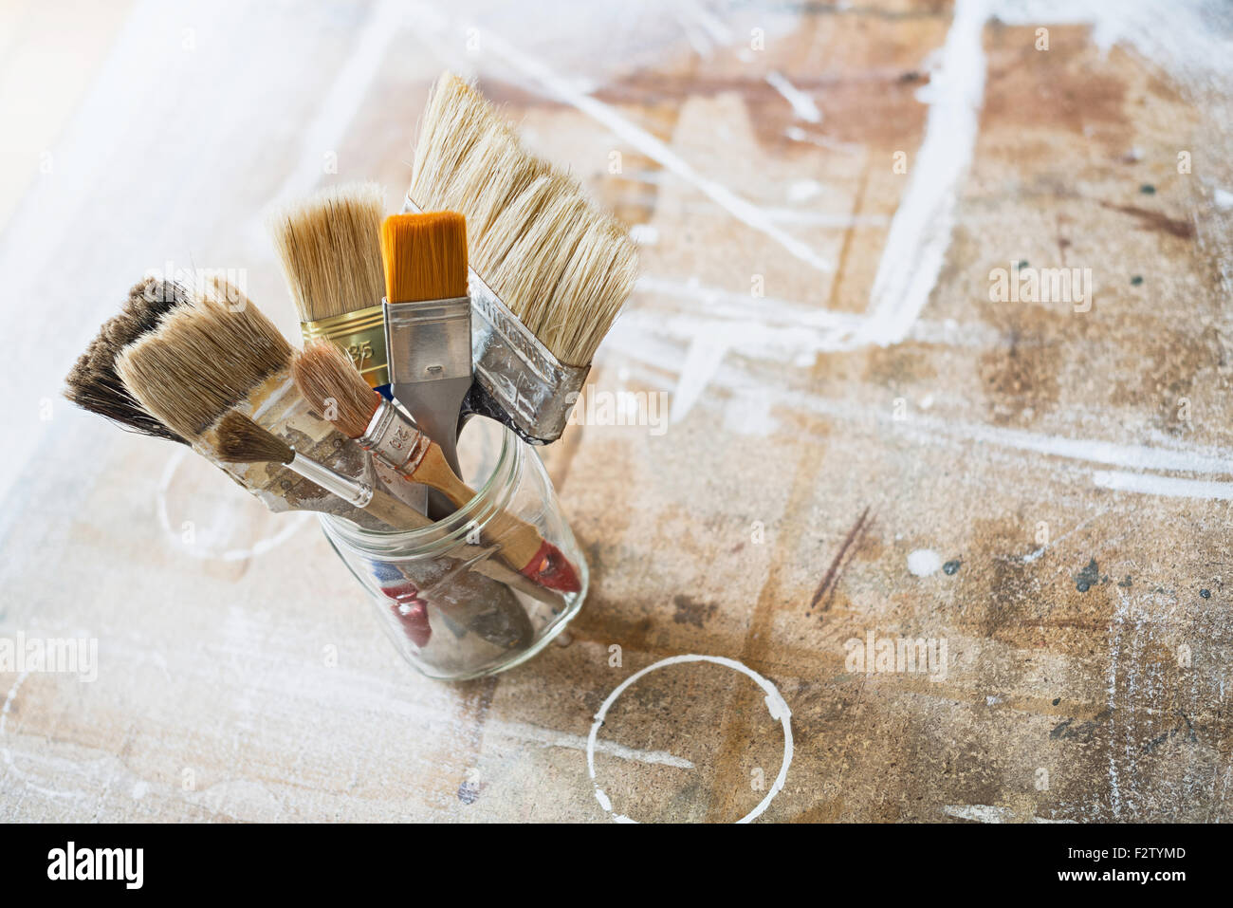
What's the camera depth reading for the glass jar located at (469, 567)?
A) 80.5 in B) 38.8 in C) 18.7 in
C
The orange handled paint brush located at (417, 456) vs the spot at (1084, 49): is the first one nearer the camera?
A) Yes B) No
A
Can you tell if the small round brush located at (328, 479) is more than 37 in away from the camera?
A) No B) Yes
A
